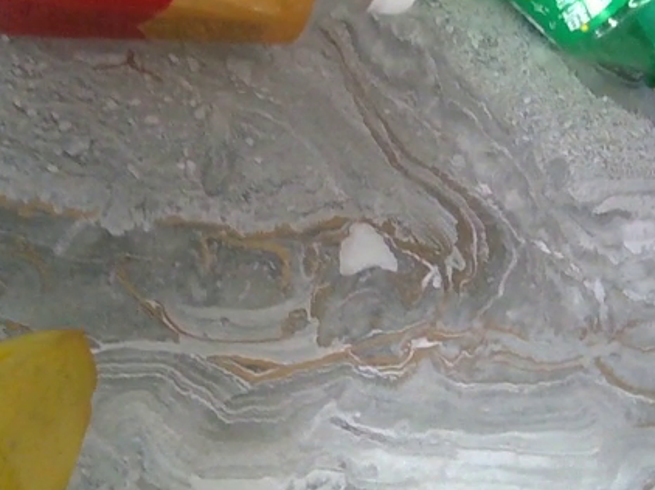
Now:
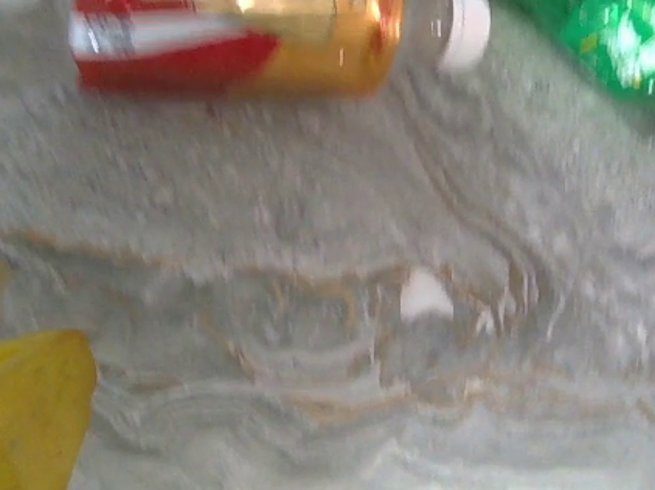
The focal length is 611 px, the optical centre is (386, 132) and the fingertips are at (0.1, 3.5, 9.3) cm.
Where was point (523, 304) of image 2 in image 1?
[473, 261]
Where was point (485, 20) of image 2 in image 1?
out of view
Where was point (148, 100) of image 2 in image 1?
[60, 46]
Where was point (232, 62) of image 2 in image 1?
out of view
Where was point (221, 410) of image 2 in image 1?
[140, 370]
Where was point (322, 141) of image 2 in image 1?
[254, 92]
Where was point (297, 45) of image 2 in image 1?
out of view
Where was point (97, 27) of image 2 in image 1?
out of view
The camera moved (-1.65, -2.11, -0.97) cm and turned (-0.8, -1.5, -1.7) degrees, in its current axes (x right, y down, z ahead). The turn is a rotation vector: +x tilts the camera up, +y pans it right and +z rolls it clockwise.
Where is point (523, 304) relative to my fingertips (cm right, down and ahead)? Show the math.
In image 1: (473, 261)
Lens distortion: small
With the camera's turn undone = (473, 261) rotated by (0.8, 1.5, 1.7) degrees = (485, 255)
Shift in y = 255 - 304 = -49 px
Pixels from centre = 255 - 132 = 123 px
Depth = (focal length * move down - pixels from centre * move ahead) / shift = (611 * (-2.11) - 123 * (-0.97)) / (-49) = (-1289.21 - (-119.31)) / (-49) = -1169.9 / (-49) = 23.9 cm
Right of the camera = (x - centre x) * depth / focal length = (523 - 386) * 23.9 / 611 = 5.4 cm
Down from the camera = (y - centre y) * depth / focal length = (304 - 132) * 23.9 / 611 = 6.7 cm
Offset = (right, down, depth) - fingertips = (5.4, 6.7, 23.9) - (0.1, 3.5, 9.3) = (5.3, 3.2, 14.6) cm
Between the fingers? no
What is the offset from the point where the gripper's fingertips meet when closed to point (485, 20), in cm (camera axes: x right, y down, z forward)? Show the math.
In image 1: out of view, so can't triangulate
Estimated depth ≈ 21.1 cm
Right of the camera = (x - centre x) * depth / focal length = (485 - 386) * 21.1 / 611 = 3.4 cm
Down from the camera = (y - centre y) * depth / focal length = (20 - 132) * 21.1 / 611 = -3.9 cm
Offset = (right, down, depth) - fingertips = (3.4, -3.9, 21.1) - (0.1, 3.5, 9.3) = (3.3, -7.4, 11.8) cm
Between the fingers? no
